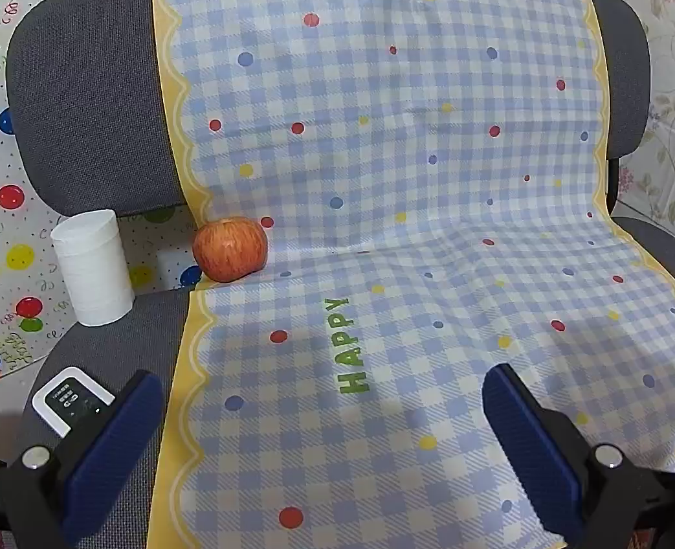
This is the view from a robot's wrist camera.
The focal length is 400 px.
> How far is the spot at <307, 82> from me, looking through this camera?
37 centimeters
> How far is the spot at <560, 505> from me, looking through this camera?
6 centimeters
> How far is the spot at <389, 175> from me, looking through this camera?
45 centimeters
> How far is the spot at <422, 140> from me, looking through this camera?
44 centimeters
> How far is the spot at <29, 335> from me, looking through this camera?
51 centimeters
